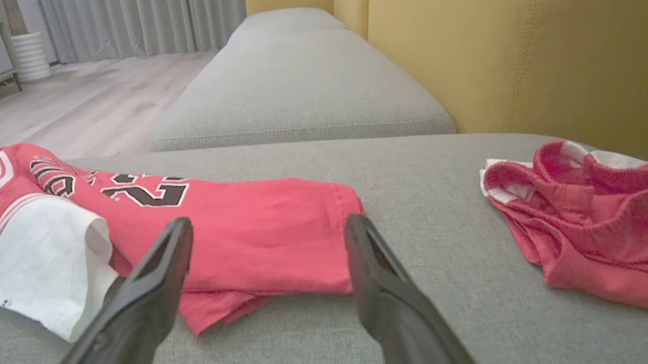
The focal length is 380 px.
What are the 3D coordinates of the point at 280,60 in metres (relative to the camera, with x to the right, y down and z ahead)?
(-0.112, -0.310, 0.964)

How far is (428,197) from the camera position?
0.343 metres

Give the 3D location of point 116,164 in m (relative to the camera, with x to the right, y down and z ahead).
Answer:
(-0.249, -0.022, 0.423)

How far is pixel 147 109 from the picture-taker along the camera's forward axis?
196.8 centimetres

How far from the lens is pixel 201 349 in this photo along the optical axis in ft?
0.661

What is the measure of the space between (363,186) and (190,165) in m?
0.190

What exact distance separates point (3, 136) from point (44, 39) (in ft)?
7.784

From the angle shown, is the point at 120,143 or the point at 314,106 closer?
the point at 314,106

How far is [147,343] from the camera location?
0.233ft

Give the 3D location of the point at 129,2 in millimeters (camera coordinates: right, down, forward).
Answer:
(-1830, -1714, 3383)

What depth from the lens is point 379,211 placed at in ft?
1.051

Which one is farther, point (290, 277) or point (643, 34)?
point (643, 34)

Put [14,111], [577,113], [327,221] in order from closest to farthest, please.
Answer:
[327,221], [577,113], [14,111]

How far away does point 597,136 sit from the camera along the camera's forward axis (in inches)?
24.20

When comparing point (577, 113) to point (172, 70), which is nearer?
point (577, 113)

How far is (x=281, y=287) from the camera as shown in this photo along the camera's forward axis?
217 mm

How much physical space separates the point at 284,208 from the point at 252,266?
0.075m

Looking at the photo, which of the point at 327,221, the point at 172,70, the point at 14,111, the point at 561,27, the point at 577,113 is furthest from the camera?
the point at 172,70

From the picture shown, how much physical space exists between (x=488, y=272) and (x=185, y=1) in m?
3.883

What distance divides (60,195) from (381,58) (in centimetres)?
86.0

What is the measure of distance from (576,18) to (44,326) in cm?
67.2

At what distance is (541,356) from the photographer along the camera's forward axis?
211mm

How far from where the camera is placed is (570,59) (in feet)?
1.852
